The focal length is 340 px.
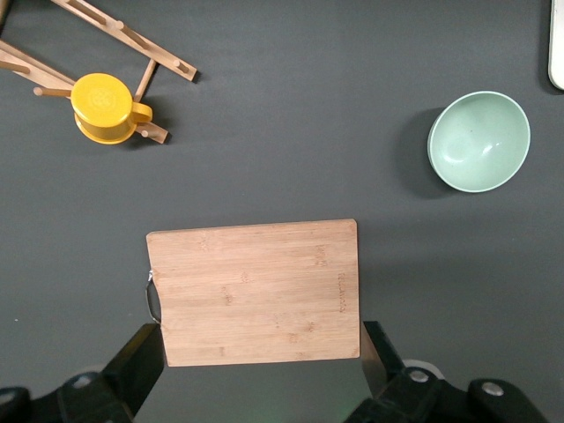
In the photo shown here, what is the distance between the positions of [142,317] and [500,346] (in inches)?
24.10

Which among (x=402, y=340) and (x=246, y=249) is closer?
(x=246, y=249)

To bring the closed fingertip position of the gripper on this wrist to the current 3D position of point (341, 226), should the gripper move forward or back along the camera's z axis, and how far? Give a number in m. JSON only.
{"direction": "forward", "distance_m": 0.359}

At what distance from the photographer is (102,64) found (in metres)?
0.49

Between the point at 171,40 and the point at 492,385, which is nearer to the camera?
the point at 492,385

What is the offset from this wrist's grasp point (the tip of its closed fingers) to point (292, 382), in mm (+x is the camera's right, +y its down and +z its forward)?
(23, 233, 434)

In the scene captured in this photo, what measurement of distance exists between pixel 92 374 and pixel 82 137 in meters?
0.51

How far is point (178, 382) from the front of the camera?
60.3 centimetres

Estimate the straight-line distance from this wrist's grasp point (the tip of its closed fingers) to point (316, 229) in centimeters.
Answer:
36.9

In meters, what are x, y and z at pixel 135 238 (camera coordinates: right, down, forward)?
(-0.241, 0.037, 0.549)

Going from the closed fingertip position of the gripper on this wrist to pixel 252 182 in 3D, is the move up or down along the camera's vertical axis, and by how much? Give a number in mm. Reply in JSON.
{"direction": "up", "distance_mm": 112}

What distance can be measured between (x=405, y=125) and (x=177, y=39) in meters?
0.35

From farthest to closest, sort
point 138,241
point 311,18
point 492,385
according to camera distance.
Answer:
point 138,241 > point 311,18 > point 492,385

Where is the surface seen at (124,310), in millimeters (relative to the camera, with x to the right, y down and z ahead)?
(-271, 162, 576)

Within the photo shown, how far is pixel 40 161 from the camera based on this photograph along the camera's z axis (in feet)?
1.73

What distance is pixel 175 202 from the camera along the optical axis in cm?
53.6

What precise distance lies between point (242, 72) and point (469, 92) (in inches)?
13.04

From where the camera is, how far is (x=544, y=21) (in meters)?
0.47

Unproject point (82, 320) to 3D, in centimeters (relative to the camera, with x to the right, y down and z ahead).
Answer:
(-34.7, 18.0, 58.1)

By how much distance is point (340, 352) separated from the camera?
0.57 meters

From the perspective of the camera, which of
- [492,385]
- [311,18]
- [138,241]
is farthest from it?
[138,241]

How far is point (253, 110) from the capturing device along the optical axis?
0.51 meters

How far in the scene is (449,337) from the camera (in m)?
0.58

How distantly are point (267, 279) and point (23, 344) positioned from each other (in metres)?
0.45

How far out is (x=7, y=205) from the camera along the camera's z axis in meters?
0.54

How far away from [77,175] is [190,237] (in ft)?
0.66
